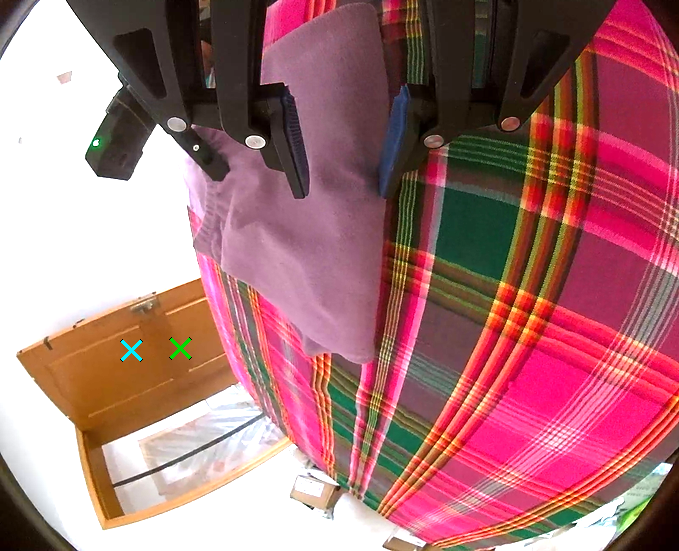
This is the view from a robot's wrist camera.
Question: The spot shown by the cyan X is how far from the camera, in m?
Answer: approx. 1.12 meters

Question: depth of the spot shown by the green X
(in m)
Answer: approx. 1.40 meters

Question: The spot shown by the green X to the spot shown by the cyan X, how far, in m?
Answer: approx. 0.35 meters

